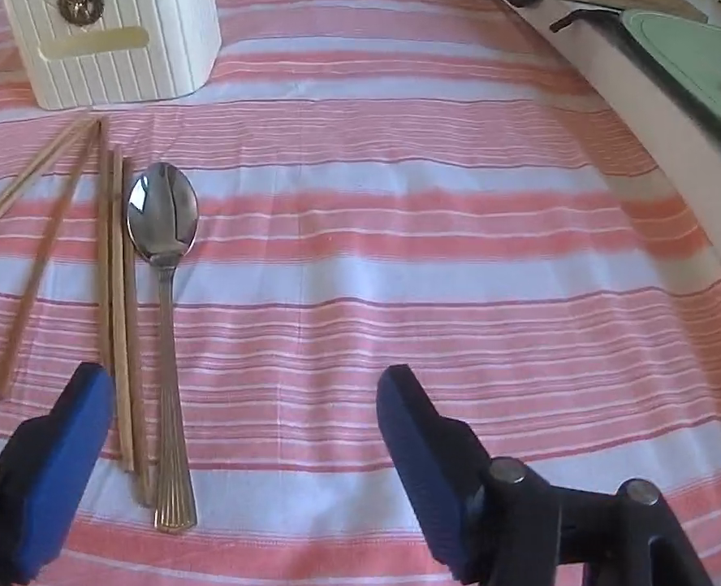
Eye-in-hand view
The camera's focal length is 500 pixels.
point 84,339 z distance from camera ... 0.214 meters
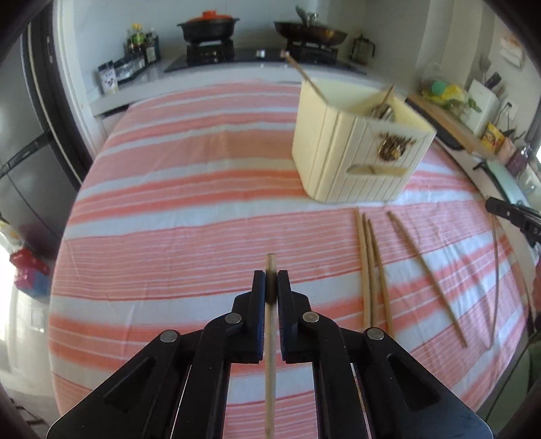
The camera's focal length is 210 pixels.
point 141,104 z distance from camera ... 0.444 meters
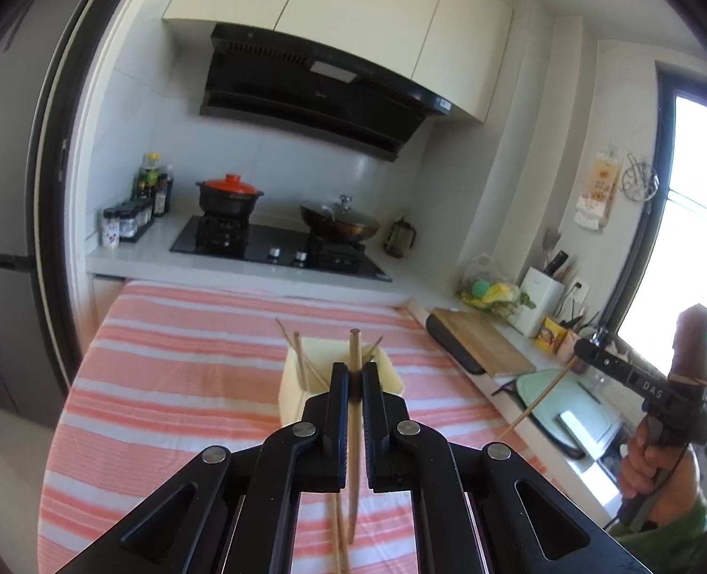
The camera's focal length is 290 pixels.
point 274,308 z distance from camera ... 0.740 meters
